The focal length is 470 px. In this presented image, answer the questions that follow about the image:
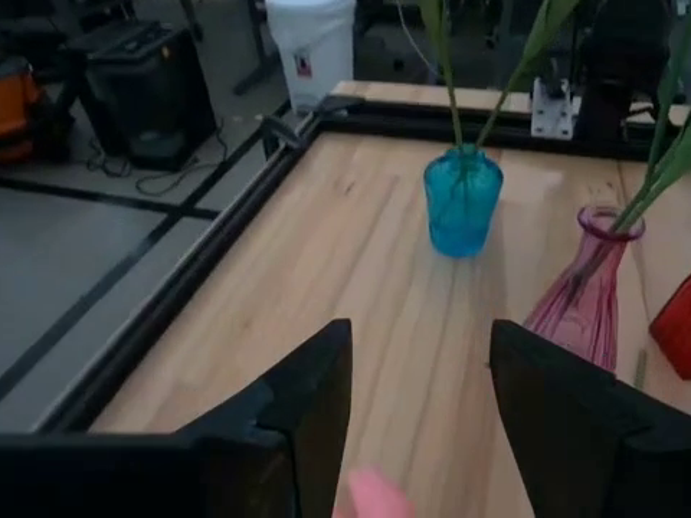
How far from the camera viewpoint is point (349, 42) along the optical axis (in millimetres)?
2402

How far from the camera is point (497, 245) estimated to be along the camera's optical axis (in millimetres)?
449

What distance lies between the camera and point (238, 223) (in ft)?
1.63

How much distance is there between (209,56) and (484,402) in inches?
146.37

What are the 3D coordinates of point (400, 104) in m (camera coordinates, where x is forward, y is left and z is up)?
(0.667, -0.080, 0.222)

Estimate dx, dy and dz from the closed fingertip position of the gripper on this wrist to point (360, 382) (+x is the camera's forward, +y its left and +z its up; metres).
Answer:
(0.240, 0.008, -0.072)

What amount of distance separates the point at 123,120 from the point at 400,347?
2.26 m

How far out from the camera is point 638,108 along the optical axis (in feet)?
1.74

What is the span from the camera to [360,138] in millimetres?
638

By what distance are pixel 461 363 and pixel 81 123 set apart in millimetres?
2912

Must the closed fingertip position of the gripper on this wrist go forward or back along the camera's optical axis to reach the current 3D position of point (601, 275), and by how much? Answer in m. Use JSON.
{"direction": "forward", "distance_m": 0.152}

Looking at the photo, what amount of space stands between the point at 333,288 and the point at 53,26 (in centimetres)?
345.2

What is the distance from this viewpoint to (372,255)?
454 millimetres

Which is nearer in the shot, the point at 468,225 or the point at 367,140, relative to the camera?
the point at 468,225

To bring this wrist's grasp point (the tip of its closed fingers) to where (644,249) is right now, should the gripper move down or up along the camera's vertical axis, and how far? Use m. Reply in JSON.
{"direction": "up", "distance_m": 0.029}

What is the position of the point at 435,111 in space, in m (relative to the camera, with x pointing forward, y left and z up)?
(0.644, -0.126, 0.206)

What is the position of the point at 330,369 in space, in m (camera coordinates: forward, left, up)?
(0.078, 0.002, -0.018)

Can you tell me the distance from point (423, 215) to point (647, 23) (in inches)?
11.93

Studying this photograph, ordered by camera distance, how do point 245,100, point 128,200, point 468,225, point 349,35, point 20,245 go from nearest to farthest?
point 468,225 < point 20,245 < point 128,200 < point 349,35 < point 245,100

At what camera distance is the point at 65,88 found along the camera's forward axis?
2.35 meters

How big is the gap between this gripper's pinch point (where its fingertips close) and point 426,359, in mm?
260

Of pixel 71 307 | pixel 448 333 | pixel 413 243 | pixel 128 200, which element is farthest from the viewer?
pixel 128 200

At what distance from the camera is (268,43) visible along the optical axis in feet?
10.21

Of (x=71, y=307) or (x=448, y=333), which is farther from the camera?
(x=71, y=307)

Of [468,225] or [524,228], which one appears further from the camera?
[524,228]

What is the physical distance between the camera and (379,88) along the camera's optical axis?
29.81 inches

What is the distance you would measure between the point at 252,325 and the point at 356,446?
0.465 ft
